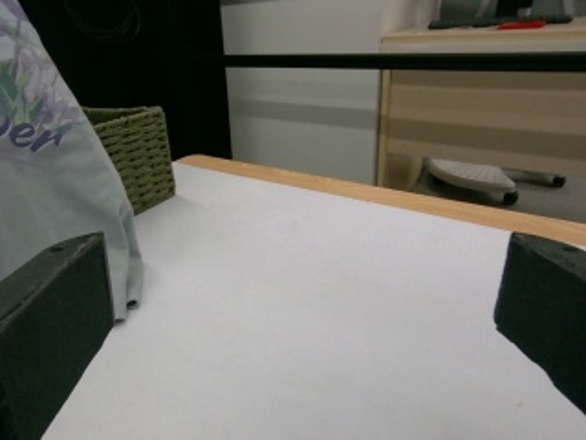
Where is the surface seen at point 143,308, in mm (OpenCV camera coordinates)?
(-124, 74, 321)

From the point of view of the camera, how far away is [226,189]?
21.37 inches

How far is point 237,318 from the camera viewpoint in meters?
0.308

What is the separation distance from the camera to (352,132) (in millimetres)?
1649

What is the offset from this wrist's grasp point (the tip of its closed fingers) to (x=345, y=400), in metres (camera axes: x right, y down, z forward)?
(0.030, 0.100, 0.128)

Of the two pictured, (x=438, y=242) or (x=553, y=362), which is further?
(x=438, y=242)

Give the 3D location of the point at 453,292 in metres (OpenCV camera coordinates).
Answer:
(0.129, 0.059, 0.330)

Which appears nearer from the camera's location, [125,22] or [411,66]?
[411,66]

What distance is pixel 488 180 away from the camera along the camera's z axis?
175.4 centimetres

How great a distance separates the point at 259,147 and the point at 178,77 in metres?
0.491

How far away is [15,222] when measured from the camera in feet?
0.932

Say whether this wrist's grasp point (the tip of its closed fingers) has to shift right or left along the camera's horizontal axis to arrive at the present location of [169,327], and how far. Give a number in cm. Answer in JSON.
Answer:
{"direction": "left", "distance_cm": 9.7}

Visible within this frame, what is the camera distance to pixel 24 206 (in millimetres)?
289

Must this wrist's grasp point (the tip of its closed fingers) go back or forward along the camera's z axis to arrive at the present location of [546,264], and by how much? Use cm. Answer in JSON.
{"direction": "back", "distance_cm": 3.0}

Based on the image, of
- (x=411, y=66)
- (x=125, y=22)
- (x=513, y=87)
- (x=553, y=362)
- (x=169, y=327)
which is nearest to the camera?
(x=553, y=362)

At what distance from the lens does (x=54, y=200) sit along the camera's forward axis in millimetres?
305

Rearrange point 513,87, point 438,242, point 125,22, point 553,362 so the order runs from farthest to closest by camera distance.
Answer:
point 125,22, point 513,87, point 438,242, point 553,362

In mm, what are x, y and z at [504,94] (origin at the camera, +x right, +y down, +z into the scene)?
(705, -420, 1375)

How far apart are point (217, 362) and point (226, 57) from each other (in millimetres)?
1392

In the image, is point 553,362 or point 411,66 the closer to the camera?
point 553,362

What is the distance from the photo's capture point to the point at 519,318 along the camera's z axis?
0.090m

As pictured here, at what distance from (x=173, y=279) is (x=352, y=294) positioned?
161 mm

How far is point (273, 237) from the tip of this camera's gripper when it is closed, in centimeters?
30.9

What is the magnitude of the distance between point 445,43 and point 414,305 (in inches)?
50.53

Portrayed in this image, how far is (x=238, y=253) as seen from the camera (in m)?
0.393

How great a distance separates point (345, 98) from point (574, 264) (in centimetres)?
161.4

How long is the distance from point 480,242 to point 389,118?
1.279 metres
